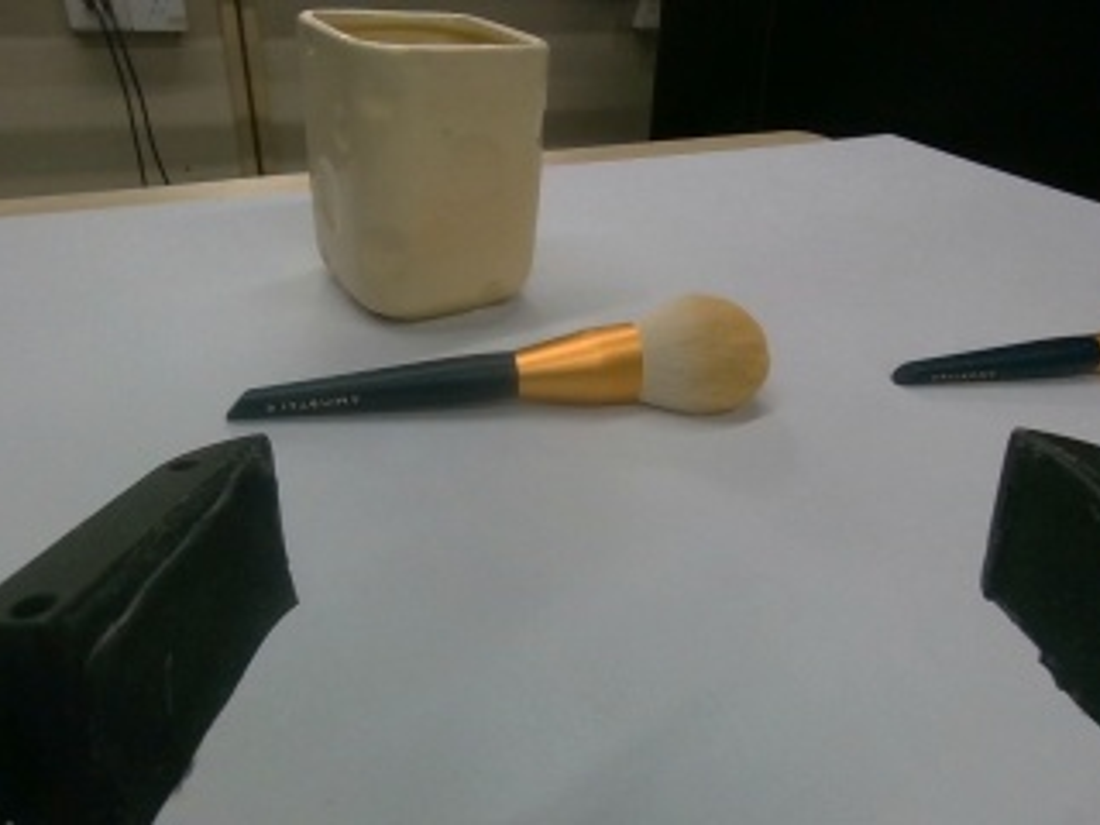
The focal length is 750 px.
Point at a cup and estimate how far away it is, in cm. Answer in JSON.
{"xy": [421, 77], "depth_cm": 25.9}
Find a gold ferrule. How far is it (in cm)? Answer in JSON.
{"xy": [579, 369], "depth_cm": 26.5}
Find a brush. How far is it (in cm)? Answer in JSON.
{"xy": [678, 362], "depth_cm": 26.5}
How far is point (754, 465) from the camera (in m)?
0.26
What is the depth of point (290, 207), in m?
0.41
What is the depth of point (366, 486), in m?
0.23
